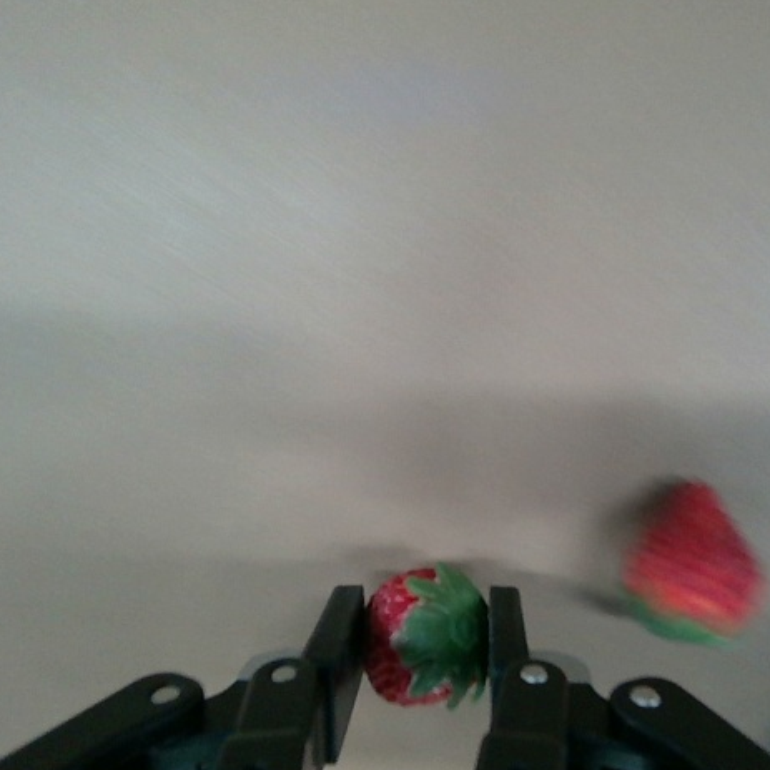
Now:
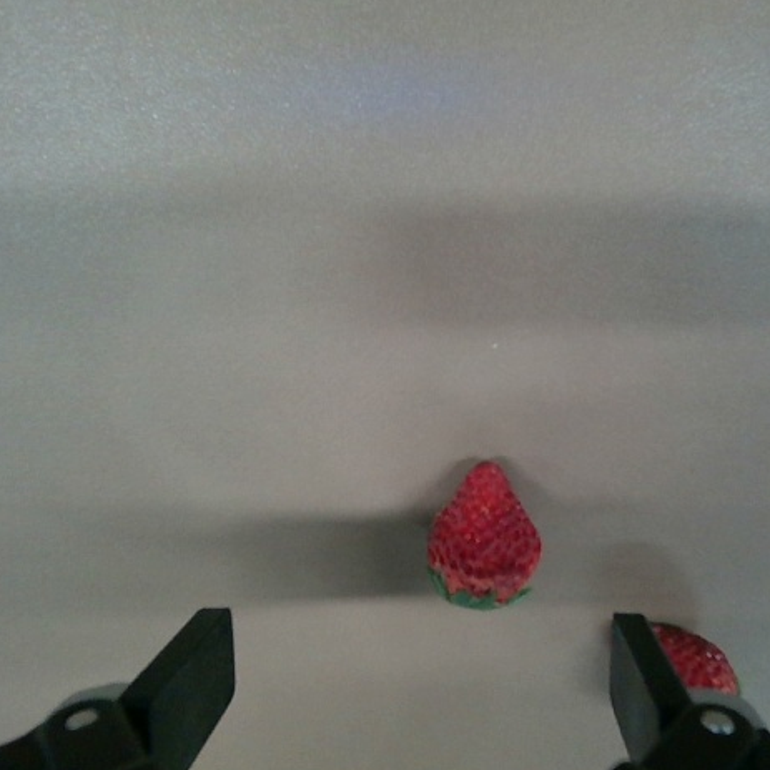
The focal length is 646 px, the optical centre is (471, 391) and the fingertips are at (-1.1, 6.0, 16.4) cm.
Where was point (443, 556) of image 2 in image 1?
[655, 569]
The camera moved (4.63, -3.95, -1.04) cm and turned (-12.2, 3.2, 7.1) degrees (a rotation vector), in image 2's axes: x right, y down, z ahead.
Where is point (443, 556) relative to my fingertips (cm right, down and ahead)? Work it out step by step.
Same point in image 1: (655, 569)
Lens distortion: small
With the camera's turn undone = (655, 569) rotated by (12.2, -3.2, -7.1) degrees = (623, 405)
Shift in x = 623 - 443 = 180 px
Pixels from centre = 623 - 471 = 152 px
Depth = (focal length * move right - pixels from centre * move ahead) / shift = (646 * 4.63 - 152 * (-1.04)) / 180 = (2990.98 - (-158.08)) / 180 = 3149.06 / 180 = 17.5 cm
Right of the camera = (x - centre x) * depth / focal length = (443 - 471) * 17.5 / 646 = -0.8 cm
Down from the camera = (y - centre y) * depth / focal length = (556 - 391) * 17.5 / 646 = 4.5 cm
Offset = (right, down, depth) - fingertips = (-0.8, 4.5, 17.5) - (-1.1, 6.0, 16.4) = (0.3, -1.5, 1.1) cm
Between the fingers? maybe
